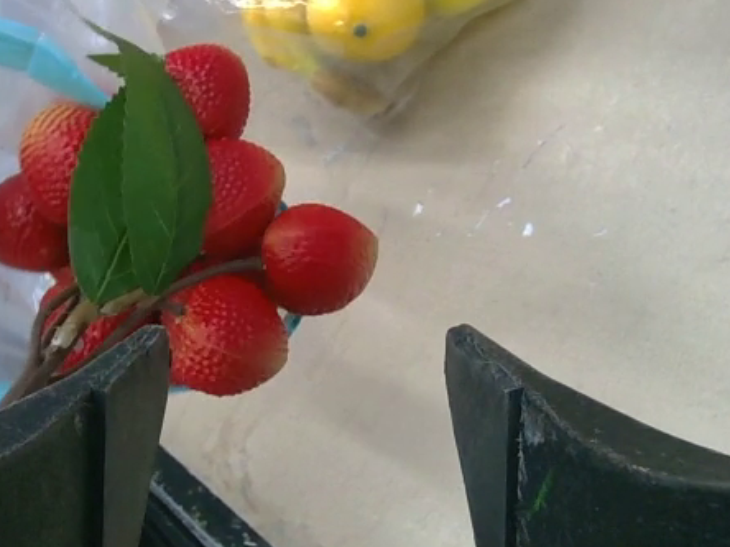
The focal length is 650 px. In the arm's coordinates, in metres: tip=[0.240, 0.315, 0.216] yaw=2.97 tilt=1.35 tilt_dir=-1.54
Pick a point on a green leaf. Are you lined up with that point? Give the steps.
Green leaf: at (101, 263)
Spot straight below the gripper: (609, 429)
Error right in the picture ≈ -0.050 m
Error up in the picture ≈ 0.025 m
Picture right, in the arm's axes = (cos(yaw), sin(yaw)) = (cos(2.97), sin(2.97)) = (-0.985, 0.171)
Picture up, in the arm's axes = (-sin(yaw), cos(yaw)) = (-0.171, -0.985)
Move = error right × picture right + error up × picture up = -0.050 × (-0.985, 0.171) + 0.025 × (-0.171, -0.985) = (0.045, -0.033) m
Target = tip + move = (0.240, 0.315) + (0.045, -0.033) = (0.285, 0.282) m
Length of the move = √(0.045² + (-0.033)²) = 0.056 m
Lined up (within 0.02 m)? 0.056 ≥ 0.02, so no
